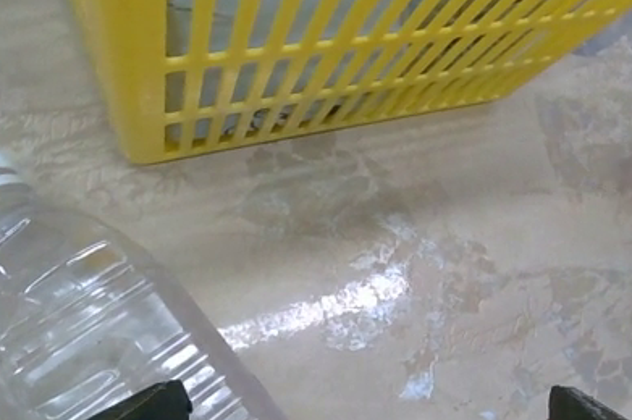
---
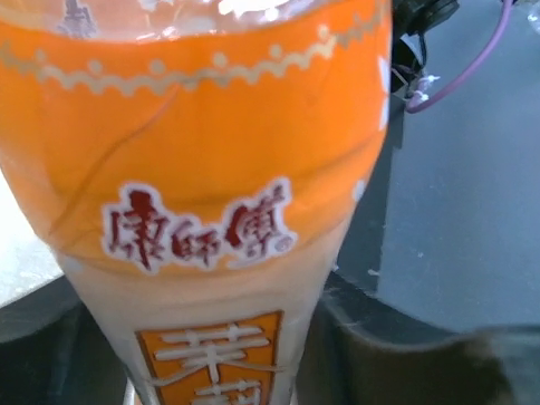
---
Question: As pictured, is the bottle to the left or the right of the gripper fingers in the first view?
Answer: left

